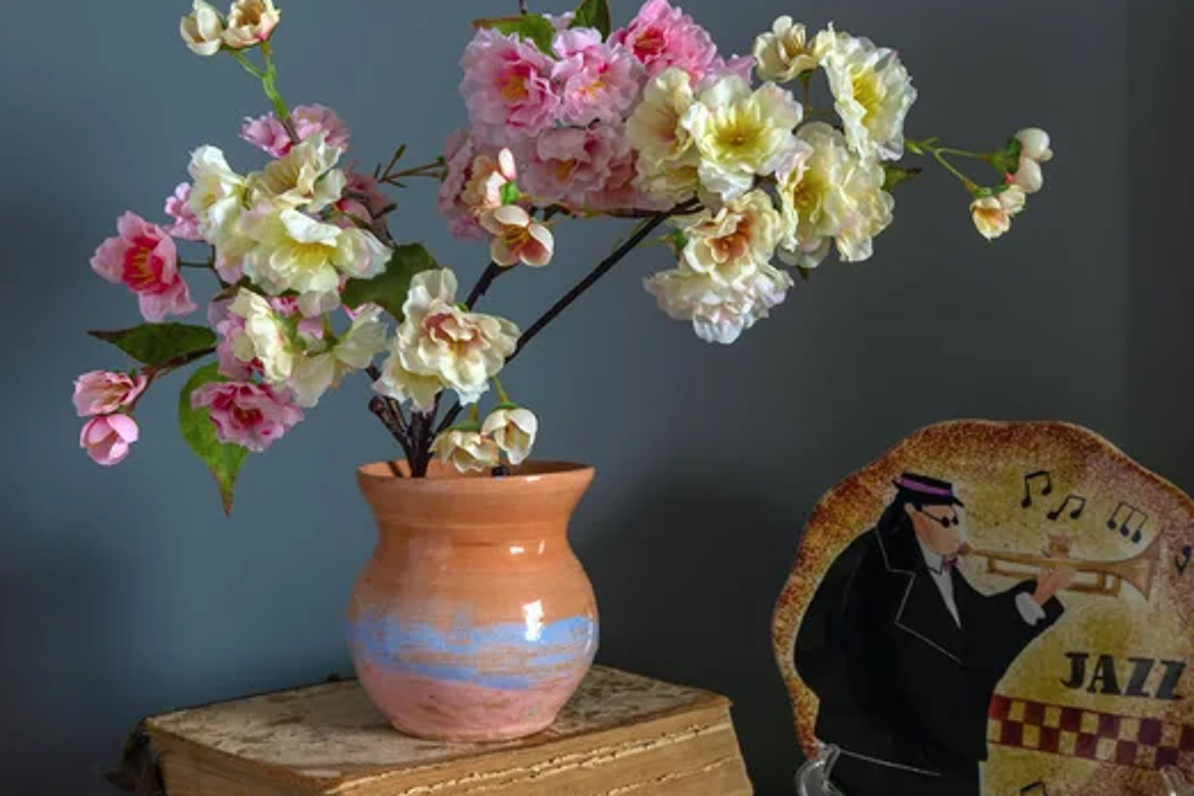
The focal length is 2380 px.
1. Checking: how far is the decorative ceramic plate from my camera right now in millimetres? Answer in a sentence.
The decorative ceramic plate sits 969 millimetres from the camera.
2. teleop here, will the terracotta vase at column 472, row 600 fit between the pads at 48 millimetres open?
no
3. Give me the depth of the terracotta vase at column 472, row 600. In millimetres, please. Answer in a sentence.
The terracotta vase at column 472, row 600 is at a depth of 884 millimetres.
